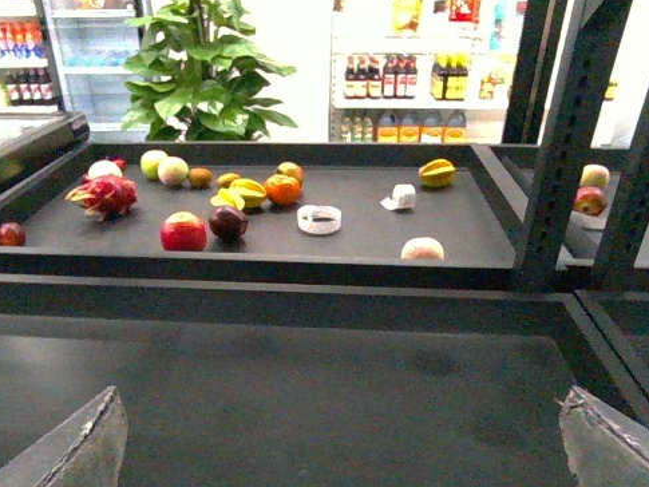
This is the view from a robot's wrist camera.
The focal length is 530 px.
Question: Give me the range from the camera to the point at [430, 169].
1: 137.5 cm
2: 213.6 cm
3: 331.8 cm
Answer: 1

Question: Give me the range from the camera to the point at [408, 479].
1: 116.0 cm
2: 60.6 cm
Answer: 2

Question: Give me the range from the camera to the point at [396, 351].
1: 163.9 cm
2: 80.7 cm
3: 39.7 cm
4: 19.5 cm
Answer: 2

